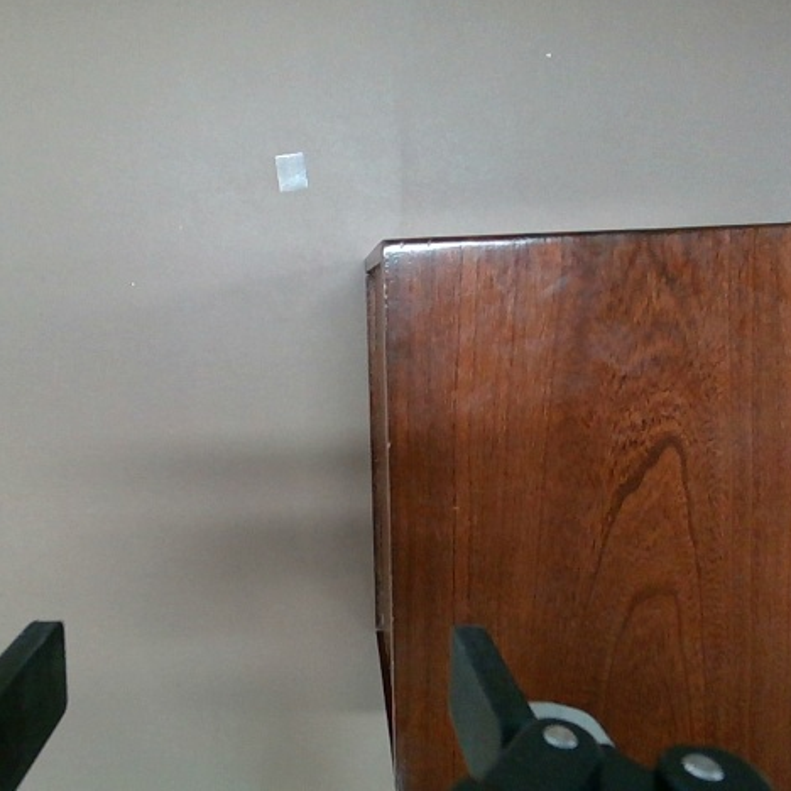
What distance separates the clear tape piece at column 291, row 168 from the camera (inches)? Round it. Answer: 21 in.
